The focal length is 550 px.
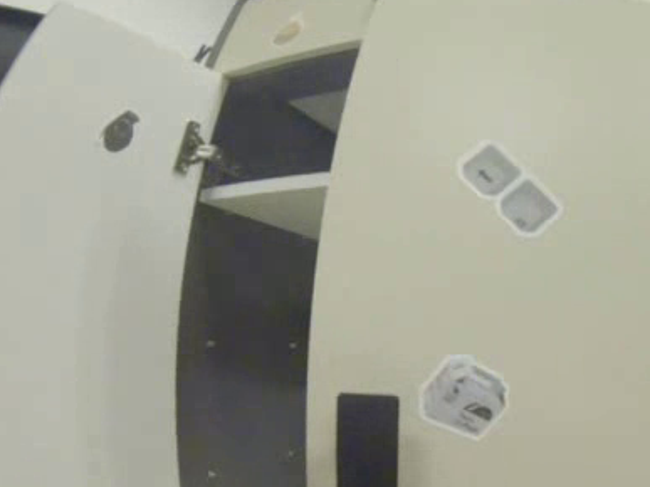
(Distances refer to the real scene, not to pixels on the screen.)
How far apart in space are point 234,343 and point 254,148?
0.828ft

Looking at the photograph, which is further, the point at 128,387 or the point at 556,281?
the point at 128,387

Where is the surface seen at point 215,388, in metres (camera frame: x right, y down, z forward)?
(-0.127, 0.169, 0.571)

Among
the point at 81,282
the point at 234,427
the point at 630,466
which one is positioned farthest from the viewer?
the point at 234,427

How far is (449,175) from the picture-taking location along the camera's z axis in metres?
0.35

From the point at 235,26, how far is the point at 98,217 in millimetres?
307

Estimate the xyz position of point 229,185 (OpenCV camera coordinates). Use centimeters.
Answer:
(-10.4, -7.2, 56.4)

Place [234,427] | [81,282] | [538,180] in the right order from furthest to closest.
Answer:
1. [234,427]
2. [81,282]
3. [538,180]

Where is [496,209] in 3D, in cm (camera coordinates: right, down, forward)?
(10.6, -2.6, 32.9)

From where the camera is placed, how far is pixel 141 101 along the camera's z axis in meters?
0.51

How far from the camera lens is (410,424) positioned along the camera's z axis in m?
0.31

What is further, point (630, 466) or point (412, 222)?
point (412, 222)

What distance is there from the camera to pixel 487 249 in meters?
0.32

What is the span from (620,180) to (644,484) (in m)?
0.22

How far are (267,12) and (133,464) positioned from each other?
54.8cm

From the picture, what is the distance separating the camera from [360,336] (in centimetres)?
33.7

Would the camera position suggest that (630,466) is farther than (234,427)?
No

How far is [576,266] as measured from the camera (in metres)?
0.30

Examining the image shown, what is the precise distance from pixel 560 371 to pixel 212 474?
1.382 ft

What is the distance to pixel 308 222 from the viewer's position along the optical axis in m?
0.64

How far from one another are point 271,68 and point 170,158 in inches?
5.72

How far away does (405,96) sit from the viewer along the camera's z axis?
14.70 inches

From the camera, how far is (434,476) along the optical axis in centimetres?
30.1
